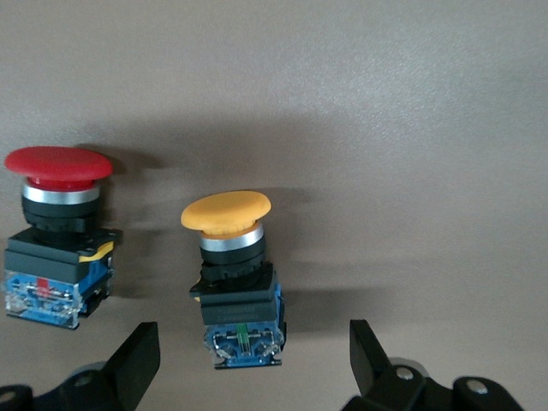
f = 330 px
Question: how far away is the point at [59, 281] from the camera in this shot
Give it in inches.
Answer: 5.7 in

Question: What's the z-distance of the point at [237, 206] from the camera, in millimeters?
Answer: 140 mm

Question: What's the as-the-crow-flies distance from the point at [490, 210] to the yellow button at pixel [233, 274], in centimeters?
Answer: 12.6 cm

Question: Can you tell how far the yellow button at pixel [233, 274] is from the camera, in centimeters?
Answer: 14.3 cm

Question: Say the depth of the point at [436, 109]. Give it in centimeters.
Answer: 14.9 cm

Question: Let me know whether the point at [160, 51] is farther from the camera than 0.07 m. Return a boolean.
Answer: True

